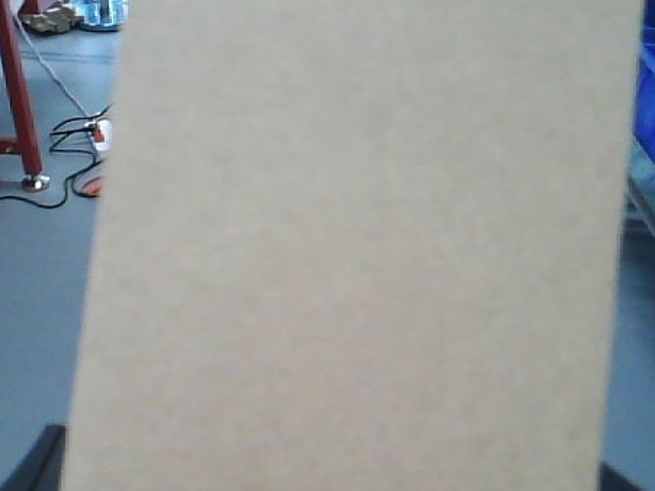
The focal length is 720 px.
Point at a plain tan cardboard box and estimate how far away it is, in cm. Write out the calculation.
Position in the image: (333, 446)
Endpoints: (92, 273), (608, 323)
Size in pixels = sqrt((608 - 92)^2 + (323 - 273)^2) = 518 px
Actual size ≈ 5.4 cm
Distance = focal length * actual size / size in pixels = 720 * 5.4 / 518 = 7.5 cm
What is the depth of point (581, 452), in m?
0.074
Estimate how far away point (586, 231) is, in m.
0.076
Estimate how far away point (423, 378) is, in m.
0.074
